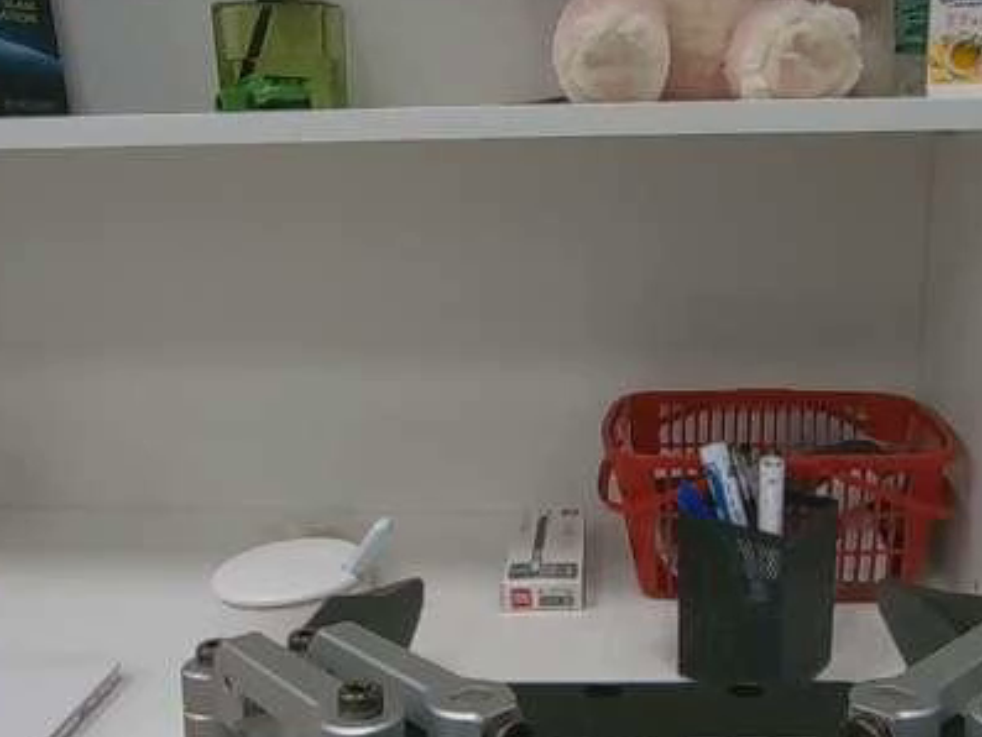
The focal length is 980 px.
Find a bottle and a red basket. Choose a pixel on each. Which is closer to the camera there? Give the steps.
Bottle: pixel (278, 40), depth ≈ 75.3 cm
Red basket: pixel (891, 490), depth ≈ 66.6 cm
Depths: 66.6 < 75.3
Answer: red basket
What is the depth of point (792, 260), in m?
0.804
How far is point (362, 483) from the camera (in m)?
0.878
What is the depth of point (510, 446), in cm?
85.9
